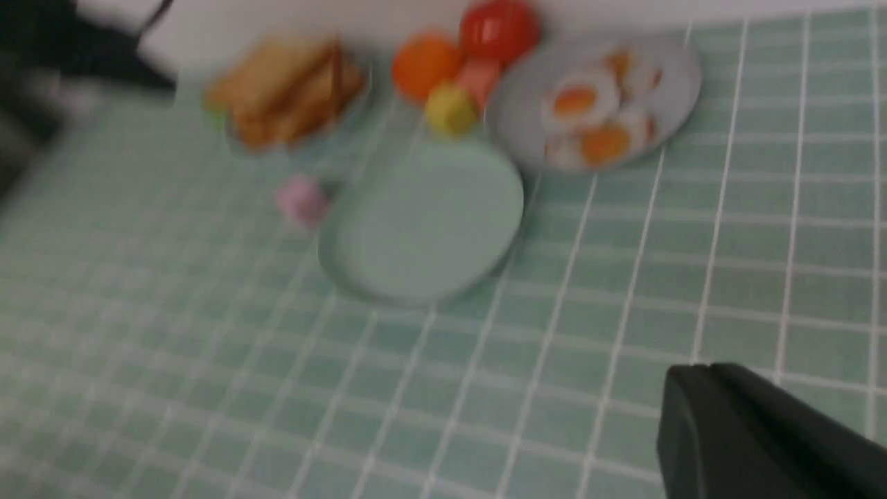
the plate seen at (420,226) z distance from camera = 53.1cm
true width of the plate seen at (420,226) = 17.9cm
